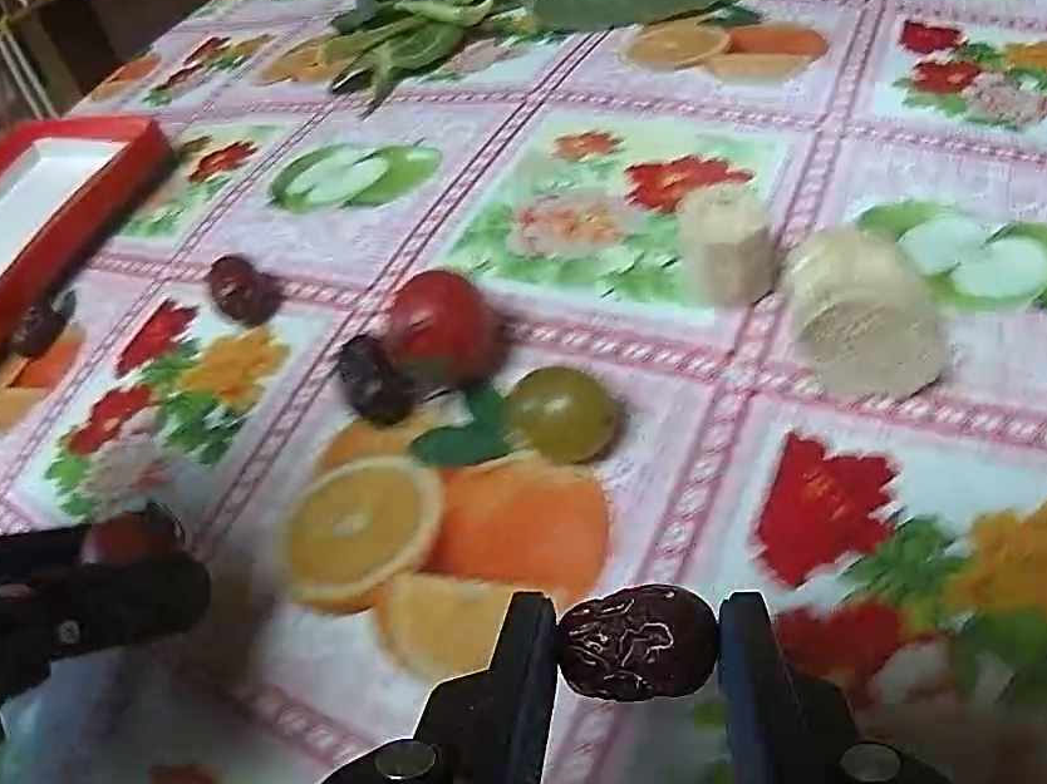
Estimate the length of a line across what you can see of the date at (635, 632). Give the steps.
Physical span ≈ 1.8 cm
Edges: (631, 587), (643, 701)
Span in the image = √((643 − 631)² + (701 − 587)²) = 115 px
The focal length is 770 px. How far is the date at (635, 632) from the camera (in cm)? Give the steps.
Distance from the camera = focal length × physical span / span in the image = 770 × 1.8 / 115 = 12.1 cm
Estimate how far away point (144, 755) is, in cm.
15.3
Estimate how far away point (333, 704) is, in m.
0.158
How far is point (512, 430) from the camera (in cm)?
19.7
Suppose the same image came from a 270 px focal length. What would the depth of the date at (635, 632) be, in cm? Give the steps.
Distance from the camera = focal length × physical span / span in the image = 270 × 1.8 / 115 = 4.2 cm
